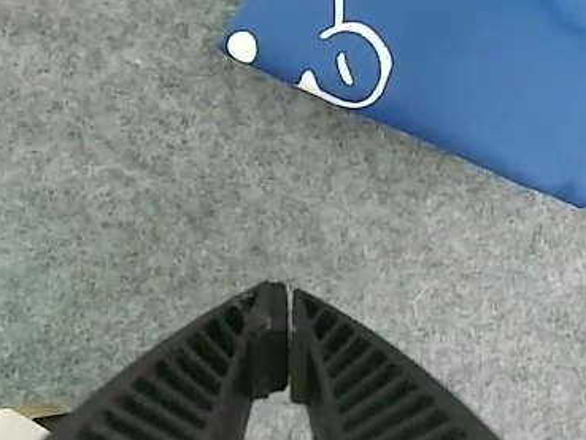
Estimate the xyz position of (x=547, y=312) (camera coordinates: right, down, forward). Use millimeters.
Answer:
(106, 38, 294)

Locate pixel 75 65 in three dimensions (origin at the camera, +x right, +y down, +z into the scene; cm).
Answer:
(-7.1, -5.1, 23.9)

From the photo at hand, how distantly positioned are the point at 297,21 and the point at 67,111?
3.21 inches

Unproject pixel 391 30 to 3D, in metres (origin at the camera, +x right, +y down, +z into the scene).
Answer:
(0.032, -0.061, 0.227)

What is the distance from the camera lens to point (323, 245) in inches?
10.48

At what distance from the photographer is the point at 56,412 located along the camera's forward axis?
0.808 ft

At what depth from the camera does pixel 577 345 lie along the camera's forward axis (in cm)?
29.9

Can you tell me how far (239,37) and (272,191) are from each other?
0.059 m

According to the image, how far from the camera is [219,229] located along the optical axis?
10.07 inches

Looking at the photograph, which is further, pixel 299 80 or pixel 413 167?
pixel 413 167

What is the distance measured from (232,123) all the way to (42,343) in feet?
0.318

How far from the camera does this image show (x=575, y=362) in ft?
0.982

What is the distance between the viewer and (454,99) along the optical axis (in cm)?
23.2

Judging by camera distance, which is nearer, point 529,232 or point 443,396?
point 443,396

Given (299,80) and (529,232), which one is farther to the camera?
(529,232)

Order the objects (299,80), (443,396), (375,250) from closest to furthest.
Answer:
(443,396)
(299,80)
(375,250)

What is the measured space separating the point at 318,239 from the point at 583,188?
0.096m

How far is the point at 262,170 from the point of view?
0.846 feet

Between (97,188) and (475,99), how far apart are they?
129 mm

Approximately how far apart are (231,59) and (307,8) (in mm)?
39

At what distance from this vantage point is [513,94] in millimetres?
234

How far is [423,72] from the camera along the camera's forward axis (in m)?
0.229

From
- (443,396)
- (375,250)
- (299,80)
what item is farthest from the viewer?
(375,250)
